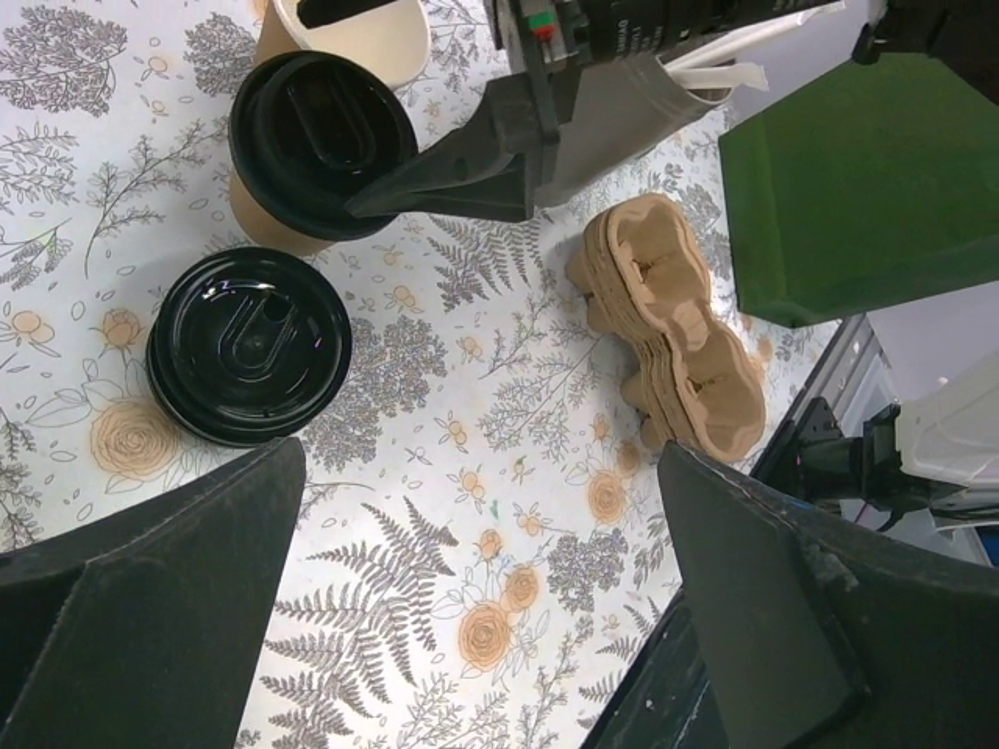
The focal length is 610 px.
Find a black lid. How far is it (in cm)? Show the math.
Pixel: (247, 351)
Edge pixels: (205, 438), (294, 259)
Size in pixels = √((294 - 205)² + (438 - 259)²) = 200 px
Real size ≈ 9.5 cm
Depth = focal length · real size / size in pixels = 610 · 9.5 / 200 = 29.0 cm
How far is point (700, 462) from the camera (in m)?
0.13
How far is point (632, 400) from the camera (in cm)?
49.7
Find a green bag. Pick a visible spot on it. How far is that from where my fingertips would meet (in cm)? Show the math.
Where the fingertips would meet: at (481, 454), depth ≈ 14.9 cm
Green bag: at (862, 183), depth ≈ 54.6 cm
Ahead = object depth - fingertip depth = 54.6 - 14.9 = 39.7 cm
Right of the fingertips ≈ 33.9 cm
Down from the fingertips ≈ -19.5 cm
Distance = √(ahead² + right² + down²) = √(39.7² + 33.9² + (-19.5)²) = 55.7 cm
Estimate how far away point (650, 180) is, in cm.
59.3
